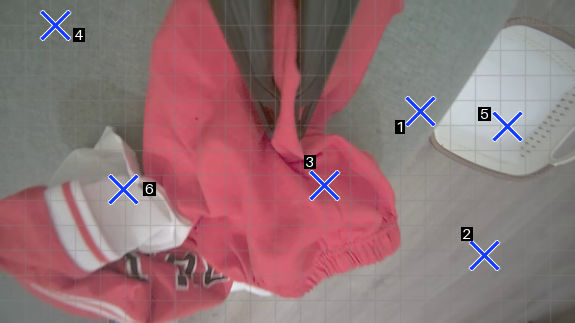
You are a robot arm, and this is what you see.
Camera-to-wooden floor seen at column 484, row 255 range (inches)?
Depth: 30.6 inches.
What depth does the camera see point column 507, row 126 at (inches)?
Point column 507, row 126 sits about 18.0 inches away.
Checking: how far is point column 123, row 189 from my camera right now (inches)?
4.8 inches from the camera.
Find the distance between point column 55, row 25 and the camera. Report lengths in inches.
5.1 inches or so.
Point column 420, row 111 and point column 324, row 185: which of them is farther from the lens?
Point column 420, row 111, I'd say.
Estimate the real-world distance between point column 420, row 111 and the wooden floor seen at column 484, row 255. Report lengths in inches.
About 38.2 inches, straight-line.
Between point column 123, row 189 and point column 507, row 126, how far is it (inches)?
Looks like 26.4 inches.
